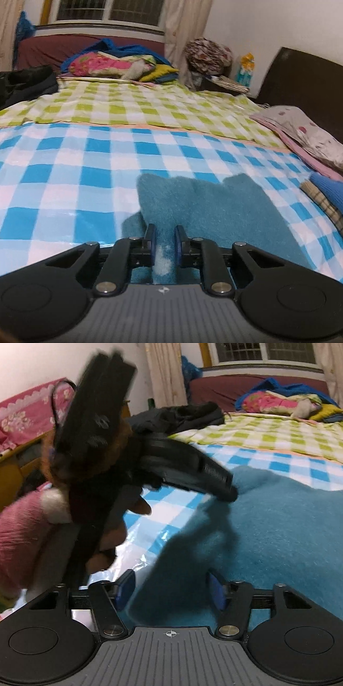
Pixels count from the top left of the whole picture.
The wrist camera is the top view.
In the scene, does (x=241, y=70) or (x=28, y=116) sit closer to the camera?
(x=28, y=116)

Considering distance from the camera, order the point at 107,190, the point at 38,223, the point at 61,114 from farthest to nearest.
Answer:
the point at 61,114 → the point at 107,190 → the point at 38,223

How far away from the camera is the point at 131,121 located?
1.836 feet

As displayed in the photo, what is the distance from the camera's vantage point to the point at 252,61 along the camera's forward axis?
1.59 m

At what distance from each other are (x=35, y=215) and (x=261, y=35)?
209.9cm

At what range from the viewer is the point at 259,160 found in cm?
57.6

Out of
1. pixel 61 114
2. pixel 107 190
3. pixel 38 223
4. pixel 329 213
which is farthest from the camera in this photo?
pixel 61 114

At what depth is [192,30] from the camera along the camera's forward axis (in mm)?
1715

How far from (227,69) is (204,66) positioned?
396mm

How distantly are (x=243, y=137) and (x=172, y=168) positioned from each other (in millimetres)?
427

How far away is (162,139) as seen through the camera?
0.50m

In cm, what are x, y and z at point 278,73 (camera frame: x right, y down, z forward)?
(83.9, -77.3, 124.2)

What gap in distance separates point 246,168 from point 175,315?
497mm

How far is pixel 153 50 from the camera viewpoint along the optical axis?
1.72 meters

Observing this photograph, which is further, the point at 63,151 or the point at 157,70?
the point at 157,70

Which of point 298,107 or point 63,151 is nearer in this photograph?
point 63,151

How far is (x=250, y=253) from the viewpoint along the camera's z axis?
3.28 inches

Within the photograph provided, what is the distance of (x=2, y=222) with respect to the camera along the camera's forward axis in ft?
0.61

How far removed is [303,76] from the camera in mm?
1043

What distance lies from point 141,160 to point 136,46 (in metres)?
1.71

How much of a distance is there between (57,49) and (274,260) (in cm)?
213.2

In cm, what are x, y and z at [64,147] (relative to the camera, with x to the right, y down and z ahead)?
(-22.1, -5.2, 36.3)

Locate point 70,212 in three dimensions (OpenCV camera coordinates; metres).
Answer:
(-0.137, 0.054, 0.239)
